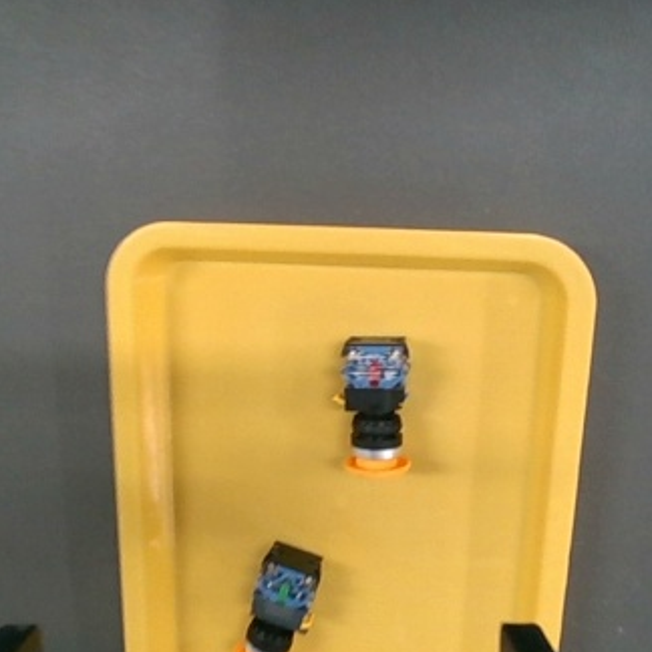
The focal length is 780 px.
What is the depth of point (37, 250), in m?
0.475
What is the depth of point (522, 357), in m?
0.439
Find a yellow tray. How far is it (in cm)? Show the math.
Location: (232, 314)
Edge pixels: (117, 492), (572, 509)
Size in pixels = √((572 − 117)² + (509 − 492)²) = 455 px
Actual size ≈ 26.4 cm
Depth = focal length × actual size ÷ size in pixels = 780 × 26.4 ÷ 455 = 45.3 cm
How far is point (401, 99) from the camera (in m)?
0.419
